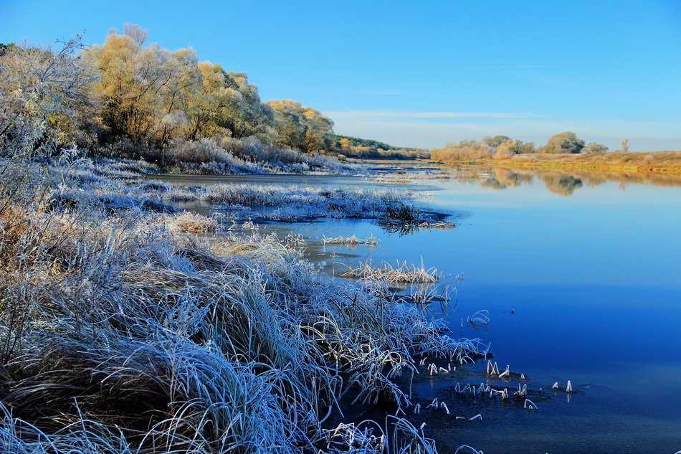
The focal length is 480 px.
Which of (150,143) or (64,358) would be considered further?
(150,143)

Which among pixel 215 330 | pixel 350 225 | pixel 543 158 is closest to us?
pixel 215 330

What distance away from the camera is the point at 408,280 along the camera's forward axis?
19.9 ft

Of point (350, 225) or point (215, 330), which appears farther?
point (350, 225)

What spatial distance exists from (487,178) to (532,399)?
34411mm

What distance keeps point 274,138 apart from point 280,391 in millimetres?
44961

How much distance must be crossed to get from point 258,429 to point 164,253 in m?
2.27

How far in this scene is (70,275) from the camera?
3.12 m

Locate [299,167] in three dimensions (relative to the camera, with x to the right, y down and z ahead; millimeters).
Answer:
(-3048, -4478, 36438)

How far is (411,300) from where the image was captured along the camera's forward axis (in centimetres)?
528

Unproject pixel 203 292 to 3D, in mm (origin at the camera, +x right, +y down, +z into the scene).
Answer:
(-962, 465, 3412)

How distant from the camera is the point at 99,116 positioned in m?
30.9

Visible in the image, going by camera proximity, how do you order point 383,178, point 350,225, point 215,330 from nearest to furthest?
point 215,330
point 350,225
point 383,178

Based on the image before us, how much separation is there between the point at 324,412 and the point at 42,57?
552cm

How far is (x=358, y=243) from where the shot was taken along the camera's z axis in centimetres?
867

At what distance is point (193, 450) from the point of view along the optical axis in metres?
2.02

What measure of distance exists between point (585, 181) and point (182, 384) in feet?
118

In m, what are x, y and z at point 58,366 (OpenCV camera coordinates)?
(-1.45, 0.72, 2.50)

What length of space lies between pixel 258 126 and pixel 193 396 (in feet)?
142

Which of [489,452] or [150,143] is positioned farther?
[150,143]

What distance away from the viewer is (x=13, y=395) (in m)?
2.23

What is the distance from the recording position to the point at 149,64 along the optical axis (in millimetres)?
32281

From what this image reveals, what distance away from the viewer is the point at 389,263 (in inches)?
275
